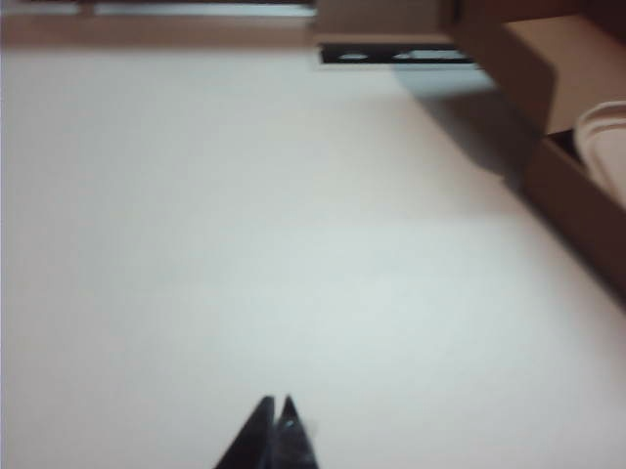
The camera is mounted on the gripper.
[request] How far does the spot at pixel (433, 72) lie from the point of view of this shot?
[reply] Approximately 57.5 cm
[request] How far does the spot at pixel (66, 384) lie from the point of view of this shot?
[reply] Approximately 27.9 cm
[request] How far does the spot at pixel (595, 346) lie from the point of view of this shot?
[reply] Approximately 31.7 cm
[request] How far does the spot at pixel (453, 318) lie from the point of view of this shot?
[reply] Approximately 32.6 cm
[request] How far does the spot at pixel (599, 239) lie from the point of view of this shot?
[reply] Approximately 35.2 cm
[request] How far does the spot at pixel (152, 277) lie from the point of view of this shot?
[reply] Approximately 33.7 cm
